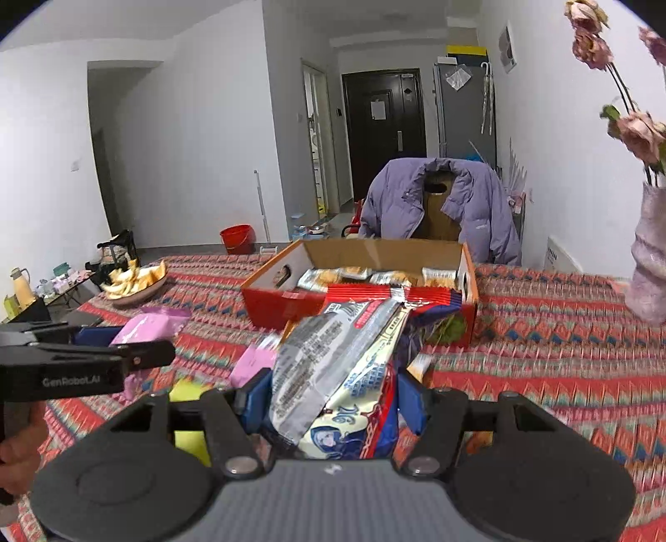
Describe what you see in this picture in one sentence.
A black gripper holds a shiny snack bag above a table with a red patterned cloth, with an open box of small packets, a flower vase and a white-walled room behind it.
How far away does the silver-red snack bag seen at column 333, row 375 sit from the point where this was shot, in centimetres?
12 cm
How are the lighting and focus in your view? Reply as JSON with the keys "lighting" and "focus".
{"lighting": "bright indoor light", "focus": "mostly sharp"}
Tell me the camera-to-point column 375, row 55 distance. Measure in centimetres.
349 cm
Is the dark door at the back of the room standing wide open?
No, it's closed.
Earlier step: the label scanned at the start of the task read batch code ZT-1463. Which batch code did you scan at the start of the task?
ZT-1463
